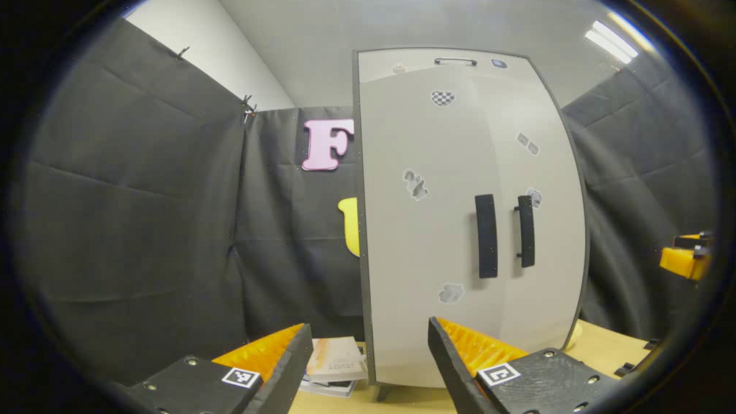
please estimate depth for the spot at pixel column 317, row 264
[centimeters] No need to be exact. 80 centimeters
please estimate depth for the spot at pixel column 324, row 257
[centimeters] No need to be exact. 80 centimeters
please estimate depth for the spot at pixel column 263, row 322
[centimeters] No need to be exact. 75 centimeters
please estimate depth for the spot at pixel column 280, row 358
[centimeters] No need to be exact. 8 centimeters
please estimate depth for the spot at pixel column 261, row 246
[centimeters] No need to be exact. 79 centimeters
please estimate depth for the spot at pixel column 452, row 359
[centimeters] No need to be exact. 8 centimeters
